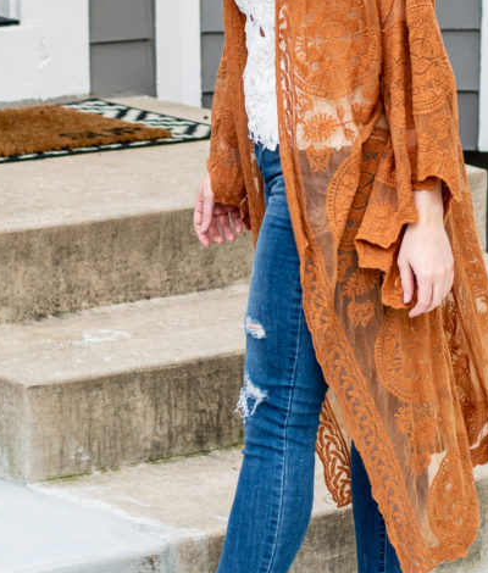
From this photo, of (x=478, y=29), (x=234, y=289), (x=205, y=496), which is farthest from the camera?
(x=478, y=29)

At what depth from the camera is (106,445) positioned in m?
3.21

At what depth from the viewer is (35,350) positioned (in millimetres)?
3342

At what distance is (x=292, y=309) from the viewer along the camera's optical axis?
7.85 ft

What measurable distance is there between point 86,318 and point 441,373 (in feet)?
4.31

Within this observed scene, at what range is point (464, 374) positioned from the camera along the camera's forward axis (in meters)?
2.63

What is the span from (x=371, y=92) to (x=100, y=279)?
1.46m

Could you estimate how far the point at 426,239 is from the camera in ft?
7.62

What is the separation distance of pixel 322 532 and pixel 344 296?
0.82 meters

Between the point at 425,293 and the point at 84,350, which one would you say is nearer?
the point at 425,293

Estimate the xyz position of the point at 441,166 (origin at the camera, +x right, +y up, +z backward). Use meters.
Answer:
(0.29, 0.17, -2.29)

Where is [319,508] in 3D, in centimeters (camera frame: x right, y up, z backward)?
(14, -43, -307)

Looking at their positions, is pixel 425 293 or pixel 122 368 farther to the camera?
pixel 122 368

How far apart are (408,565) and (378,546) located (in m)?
0.14

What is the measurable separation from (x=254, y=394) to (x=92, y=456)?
0.85 m

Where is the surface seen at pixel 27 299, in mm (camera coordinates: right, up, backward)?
(-482, -28, -3572)

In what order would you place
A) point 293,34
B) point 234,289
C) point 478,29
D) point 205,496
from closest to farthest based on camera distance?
point 293,34 < point 205,496 < point 234,289 < point 478,29

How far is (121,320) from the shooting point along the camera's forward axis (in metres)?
3.60

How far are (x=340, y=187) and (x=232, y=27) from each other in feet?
1.30

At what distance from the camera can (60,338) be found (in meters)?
3.44

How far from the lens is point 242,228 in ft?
9.66

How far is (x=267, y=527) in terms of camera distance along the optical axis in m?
2.43

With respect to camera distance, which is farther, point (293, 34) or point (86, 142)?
point (86, 142)
